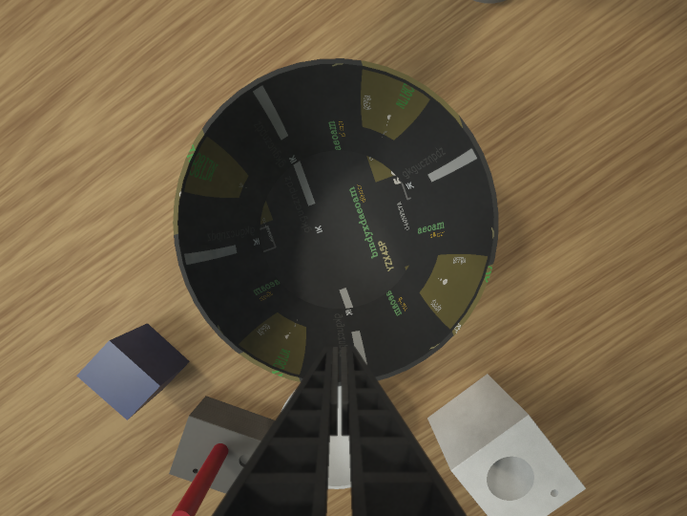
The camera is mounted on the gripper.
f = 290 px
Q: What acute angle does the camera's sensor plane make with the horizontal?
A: 5 deg
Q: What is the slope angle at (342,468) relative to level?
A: 66 deg
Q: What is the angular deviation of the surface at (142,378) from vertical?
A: 89 deg
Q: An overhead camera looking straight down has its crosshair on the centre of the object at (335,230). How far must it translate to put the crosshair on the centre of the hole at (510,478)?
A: 24.4 cm
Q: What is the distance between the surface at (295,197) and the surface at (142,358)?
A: 19.9 cm
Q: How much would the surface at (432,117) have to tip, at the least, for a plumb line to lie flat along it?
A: 3 deg
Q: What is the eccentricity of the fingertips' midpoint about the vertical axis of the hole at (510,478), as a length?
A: 20.1 cm
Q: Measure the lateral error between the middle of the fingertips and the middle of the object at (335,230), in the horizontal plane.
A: 5.1 cm
